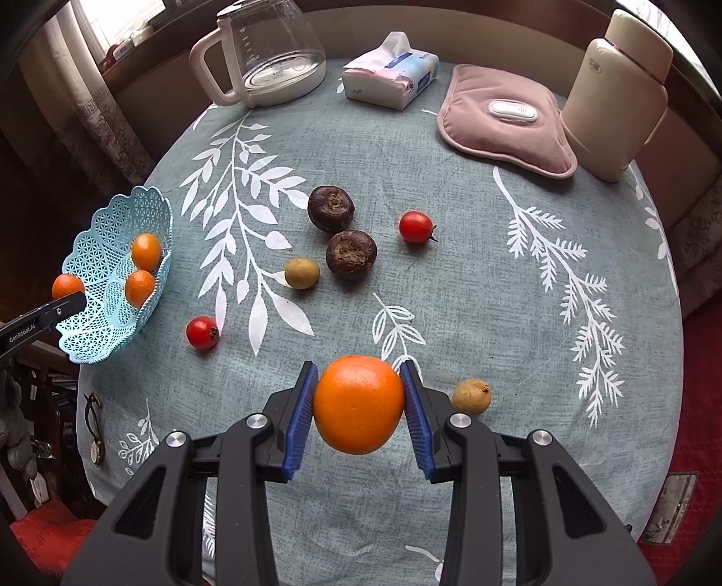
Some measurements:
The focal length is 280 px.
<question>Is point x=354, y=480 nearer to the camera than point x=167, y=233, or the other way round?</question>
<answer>Of point x=167, y=233 and point x=354, y=480, nearest the camera position is point x=354, y=480.</answer>
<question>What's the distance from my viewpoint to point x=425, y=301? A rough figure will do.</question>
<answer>Looking through the camera, point x=425, y=301 is about 215 millimetres away.</answer>
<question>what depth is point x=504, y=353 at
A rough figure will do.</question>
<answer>The distance from the camera to point x=504, y=353 is 192 millimetres.</answer>
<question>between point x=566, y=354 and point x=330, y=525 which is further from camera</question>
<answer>In this photo, of point x=566, y=354 and point x=330, y=525, the more distant one is point x=566, y=354.</answer>
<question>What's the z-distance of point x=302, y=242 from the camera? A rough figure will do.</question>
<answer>The distance between the camera and point x=302, y=242 comes out to 245 millimetres.</answer>
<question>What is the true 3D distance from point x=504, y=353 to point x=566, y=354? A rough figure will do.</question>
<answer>The estimated distance from point x=566, y=354 to point x=504, y=353 is 63 millimetres.</answer>
